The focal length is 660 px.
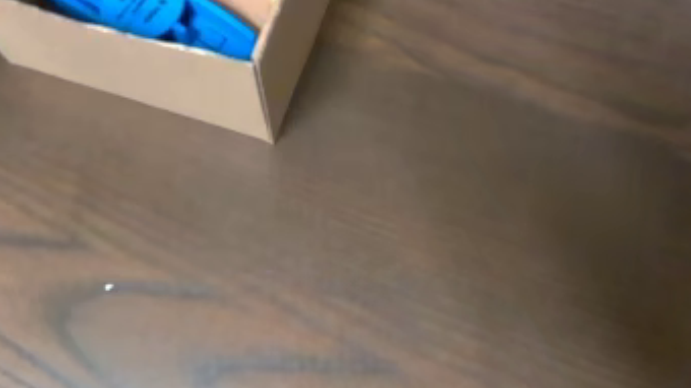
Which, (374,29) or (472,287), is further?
(374,29)

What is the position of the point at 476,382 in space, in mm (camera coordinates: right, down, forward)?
(72, 105, 371)

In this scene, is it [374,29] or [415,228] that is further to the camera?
[374,29]

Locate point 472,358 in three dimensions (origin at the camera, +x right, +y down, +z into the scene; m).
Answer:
(0.070, 0.093, 0.375)

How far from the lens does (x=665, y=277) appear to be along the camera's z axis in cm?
39.4

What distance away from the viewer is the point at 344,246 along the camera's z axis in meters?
0.394

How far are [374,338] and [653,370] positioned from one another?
0.151 m

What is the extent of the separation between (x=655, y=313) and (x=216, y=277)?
24.9cm

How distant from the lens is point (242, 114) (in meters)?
0.381

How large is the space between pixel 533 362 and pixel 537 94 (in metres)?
0.164

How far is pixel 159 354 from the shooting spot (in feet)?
1.215

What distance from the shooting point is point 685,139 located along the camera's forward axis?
421 mm

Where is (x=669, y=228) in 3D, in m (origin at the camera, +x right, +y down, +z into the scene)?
(0.184, 0.021, 0.403)

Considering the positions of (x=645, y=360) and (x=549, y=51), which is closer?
(x=645, y=360)

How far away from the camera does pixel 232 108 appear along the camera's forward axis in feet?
1.243

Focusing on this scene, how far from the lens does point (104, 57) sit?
361 millimetres

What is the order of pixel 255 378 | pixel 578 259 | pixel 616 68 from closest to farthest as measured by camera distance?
pixel 255 378 → pixel 578 259 → pixel 616 68

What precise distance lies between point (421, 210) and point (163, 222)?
0.513 feet

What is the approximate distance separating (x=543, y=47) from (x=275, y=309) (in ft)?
0.771

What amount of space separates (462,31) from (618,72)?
0.098m

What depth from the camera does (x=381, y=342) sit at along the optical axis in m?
0.377

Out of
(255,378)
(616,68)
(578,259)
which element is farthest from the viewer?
(616,68)

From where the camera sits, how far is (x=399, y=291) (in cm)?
38.6
